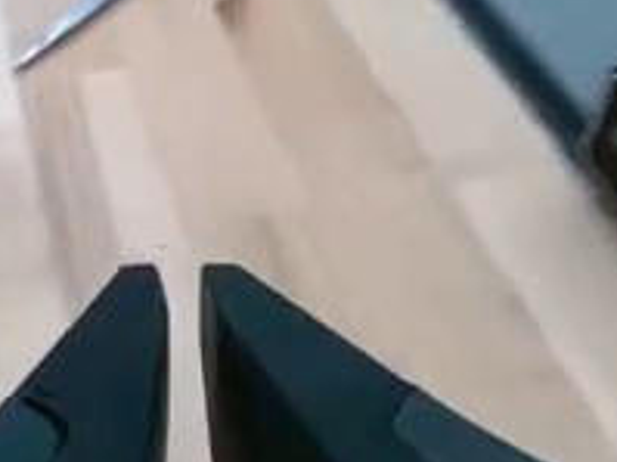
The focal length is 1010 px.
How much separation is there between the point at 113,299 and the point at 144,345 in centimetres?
1.2

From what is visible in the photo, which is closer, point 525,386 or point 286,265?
point 525,386

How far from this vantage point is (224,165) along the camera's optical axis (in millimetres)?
373

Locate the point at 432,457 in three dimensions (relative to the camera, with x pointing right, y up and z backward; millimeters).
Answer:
(7, -14, -70)

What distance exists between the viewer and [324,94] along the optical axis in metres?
0.401

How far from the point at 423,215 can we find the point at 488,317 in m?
0.044

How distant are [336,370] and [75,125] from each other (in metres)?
0.323

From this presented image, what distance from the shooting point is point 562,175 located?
1.223 ft

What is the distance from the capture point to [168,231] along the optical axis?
0.352 m

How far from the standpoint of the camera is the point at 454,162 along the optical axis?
37.6cm

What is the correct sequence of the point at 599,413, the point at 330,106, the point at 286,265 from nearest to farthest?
1. the point at 599,413
2. the point at 286,265
3. the point at 330,106

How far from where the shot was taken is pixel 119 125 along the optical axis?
387 mm

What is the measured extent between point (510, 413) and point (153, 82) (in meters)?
0.187

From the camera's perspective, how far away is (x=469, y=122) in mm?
390

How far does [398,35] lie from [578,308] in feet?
0.472

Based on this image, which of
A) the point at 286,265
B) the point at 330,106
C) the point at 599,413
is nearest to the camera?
the point at 599,413

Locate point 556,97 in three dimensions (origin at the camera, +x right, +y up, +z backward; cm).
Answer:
(8.9, 5.1, -40.0)

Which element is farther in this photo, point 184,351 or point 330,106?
point 330,106

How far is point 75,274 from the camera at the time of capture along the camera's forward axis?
33.8 centimetres

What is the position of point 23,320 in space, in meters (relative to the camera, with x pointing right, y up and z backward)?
(-0.094, -0.030, -0.324)

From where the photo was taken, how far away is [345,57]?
416mm

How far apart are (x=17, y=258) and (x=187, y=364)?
7.5 cm
